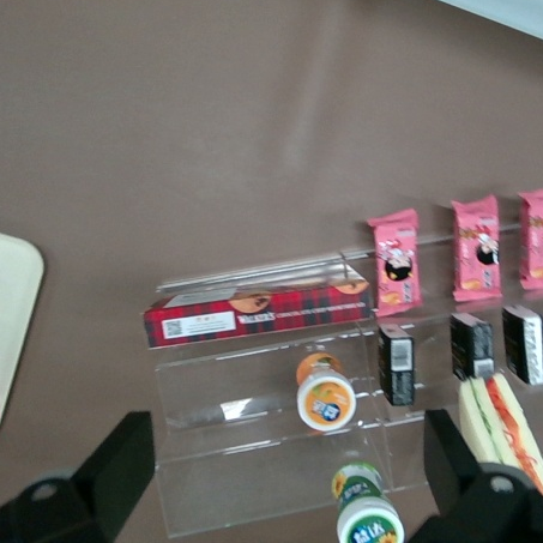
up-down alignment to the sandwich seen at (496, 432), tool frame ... down by 14.7cm
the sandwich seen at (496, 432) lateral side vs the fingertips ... right
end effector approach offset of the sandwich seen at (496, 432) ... 26.2cm
